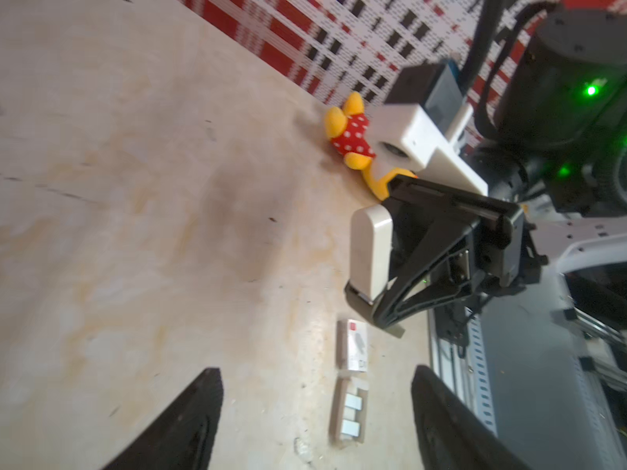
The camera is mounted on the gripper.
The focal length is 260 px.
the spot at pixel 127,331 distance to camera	235 millimeters.
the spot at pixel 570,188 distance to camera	210 millimeters.
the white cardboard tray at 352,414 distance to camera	307 millimeters.
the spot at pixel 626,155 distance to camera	181 millimeters.
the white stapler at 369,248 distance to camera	162 millimeters.
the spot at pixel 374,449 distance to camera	306 millimeters.
